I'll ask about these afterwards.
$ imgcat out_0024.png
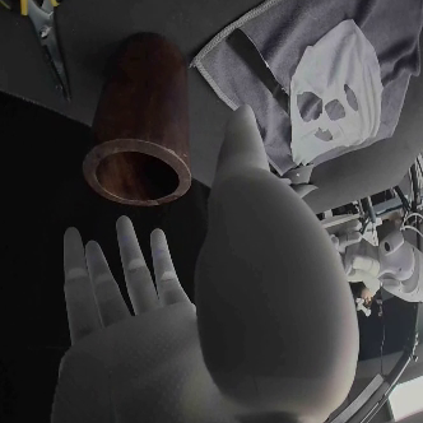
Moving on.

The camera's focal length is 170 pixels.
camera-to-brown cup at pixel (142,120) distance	0.098 metres
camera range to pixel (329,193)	0.500 metres
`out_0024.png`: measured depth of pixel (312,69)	0.160 metres
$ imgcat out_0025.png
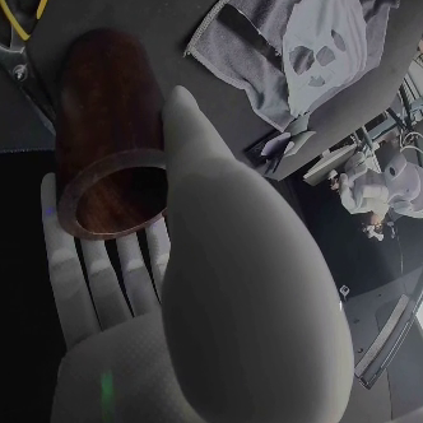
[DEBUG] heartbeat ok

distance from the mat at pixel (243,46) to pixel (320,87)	0.206 metres
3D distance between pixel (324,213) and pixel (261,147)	2.499 metres
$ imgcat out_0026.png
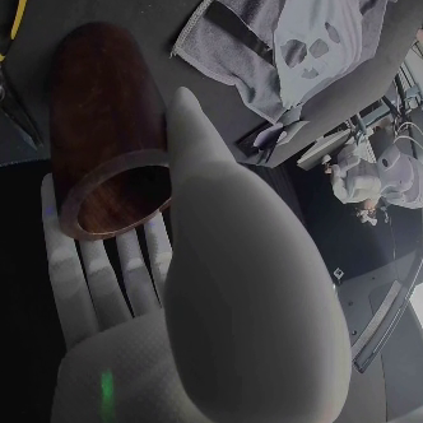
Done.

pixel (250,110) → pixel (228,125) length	0.047 metres
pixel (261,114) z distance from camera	0.296 metres
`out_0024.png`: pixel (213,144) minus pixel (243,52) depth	0.131 metres
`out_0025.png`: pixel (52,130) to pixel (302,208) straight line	2.962 metres
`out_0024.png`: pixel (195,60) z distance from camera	0.148 metres
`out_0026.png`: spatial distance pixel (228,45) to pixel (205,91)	0.064 metres
